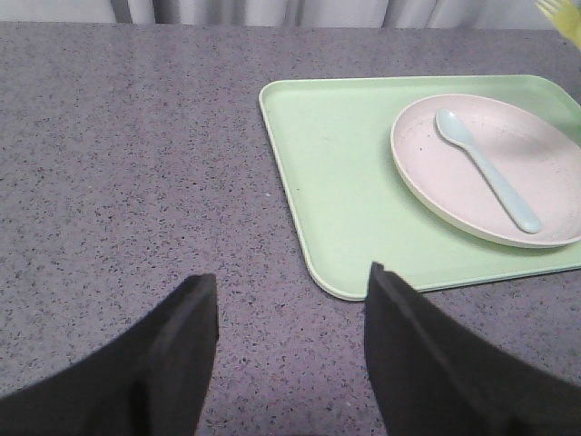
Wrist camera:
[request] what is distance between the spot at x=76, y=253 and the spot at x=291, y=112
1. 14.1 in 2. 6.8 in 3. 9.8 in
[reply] 3. 9.8 in
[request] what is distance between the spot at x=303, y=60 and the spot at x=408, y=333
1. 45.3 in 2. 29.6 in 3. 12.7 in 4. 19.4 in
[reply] 4. 19.4 in
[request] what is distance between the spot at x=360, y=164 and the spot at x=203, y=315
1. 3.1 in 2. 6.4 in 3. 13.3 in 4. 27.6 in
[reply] 3. 13.3 in
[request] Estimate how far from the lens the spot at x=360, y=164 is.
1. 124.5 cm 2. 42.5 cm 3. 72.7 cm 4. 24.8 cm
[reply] 2. 42.5 cm
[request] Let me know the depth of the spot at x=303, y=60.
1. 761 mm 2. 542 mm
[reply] 2. 542 mm
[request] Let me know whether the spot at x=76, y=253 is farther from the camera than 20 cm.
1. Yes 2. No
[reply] 1. Yes
